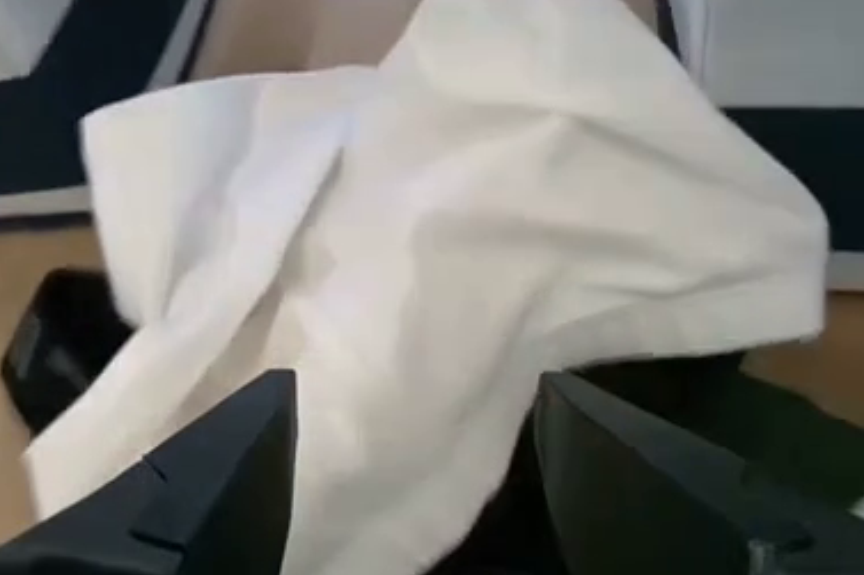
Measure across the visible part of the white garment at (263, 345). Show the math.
Real size ≈ 18.4 cm
Edges: (36, 491), (684, 75)
Apparent size = √((684 − 36)² + (491 − 75)²) = 770 px
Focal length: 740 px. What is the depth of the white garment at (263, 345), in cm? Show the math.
Distance = focal length × real size ÷ apparent size = 740 × 18.4 ÷ 770 = 17.7 cm
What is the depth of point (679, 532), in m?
0.067
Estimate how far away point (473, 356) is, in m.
0.169
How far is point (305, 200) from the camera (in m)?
0.222
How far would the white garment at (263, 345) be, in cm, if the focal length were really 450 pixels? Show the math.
Distance = focal length × real size ÷ apparent size = 450 × 18.4 ÷ 770 = 10.8 cm
